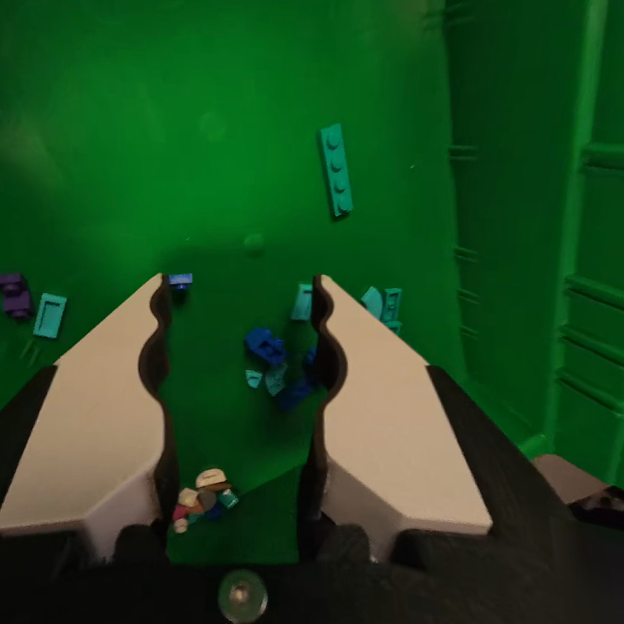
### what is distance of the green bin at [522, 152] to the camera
The camera is 15.6 cm from the green bin at [522, 152].

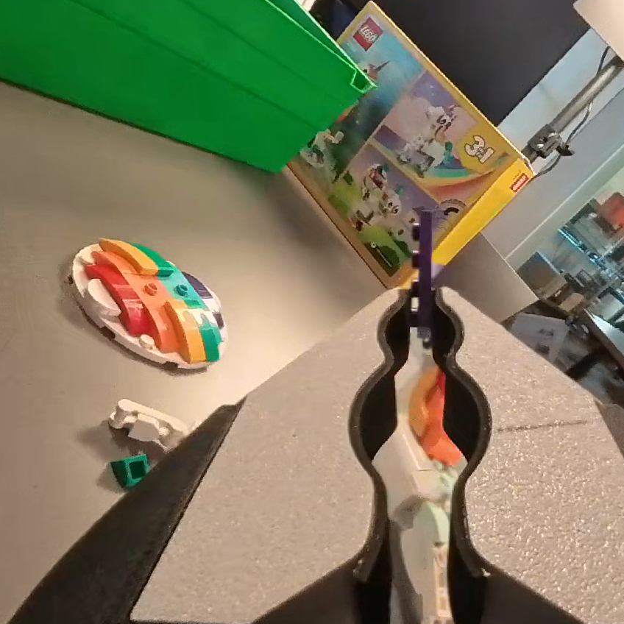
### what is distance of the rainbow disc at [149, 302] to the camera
The camera is 23.5 cm from the rainbow disc at [149, 302].

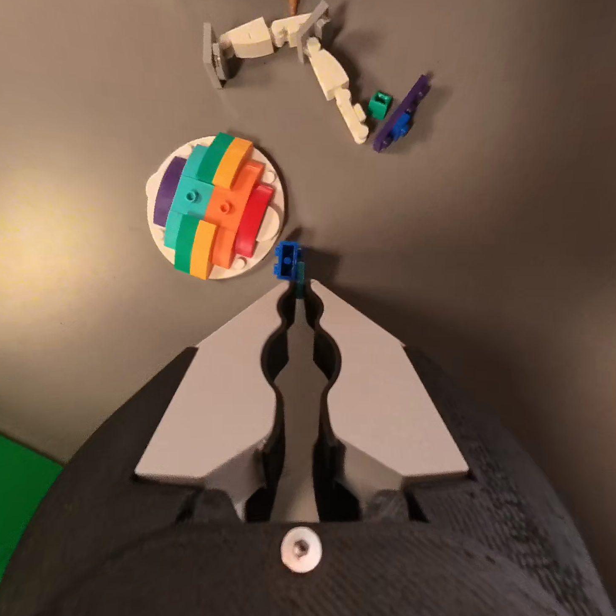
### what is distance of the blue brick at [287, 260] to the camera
The camera is 14.5 cm from the blue brick at [287, 260].

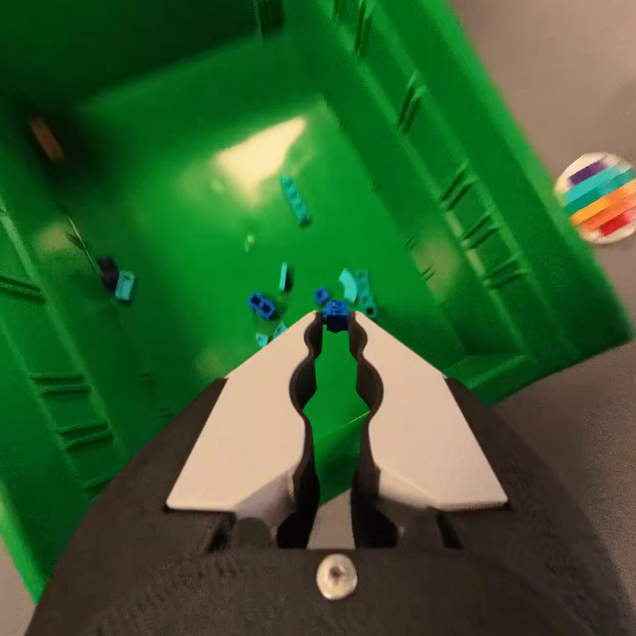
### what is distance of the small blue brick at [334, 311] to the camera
The camera is 14.5 cm from the small blue brick at [334, 311].

